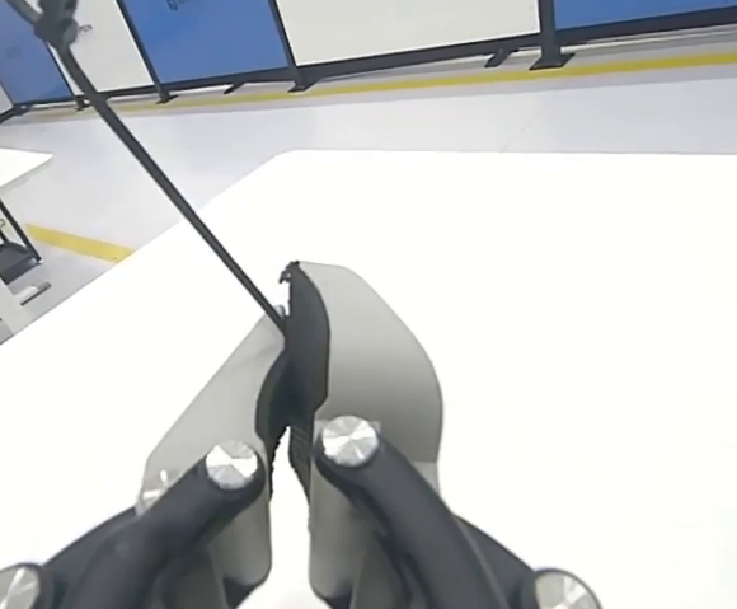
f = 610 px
Q: Next: the spot at pixel (426, 50) or the spot at pixel (480, 116), which is closer to the camera? Reply in plain English.
A: In the depth comparison of the spot at pixel (426, 50) and the spot at pixel (480, 116), the closer one is the spot at pixel (480, 116).
Q: The spot at pixel (516, 337) — depth, in feet? Reply in plain English.
A: The distance between the camera and the spot at pixel (516, 337) comes out to 1.1 feet.
Q: Is the spot at pixel (594, 89) nearer to the camera than the spot at pixel (297, 126), or the other way round? Reply in plain English.
A: Comparing how far the spot at pixel (297, 126) and the spot at pixel (594, 89) are from the camera, the nearer is the spot at pixel (594, 89).
Q: Is the spot at pixel (544, 465) more remote from the camera than the spot at pixel (203, 57)? Reply YES or NO.
A: NO
Q: Estimate how far the spot at pixel (297, 126) lies from the spot at pixel (426, 50) in the physical scene. Give it in feet. Reply in plain English.
A: A straight line from the spot at pixel (426, 50) to the spot at pixel (297, 126) would be 2.2 feet long.
Q: Could you tell me how far apart the spot at pixel (544, 465) and the spot at pixel (516, 337) really are, in feet? Reply in plain English.
A: The distance of the spot at pixel (544, 465) from the spot at pixel (516, 337) is about 0.3 feet.
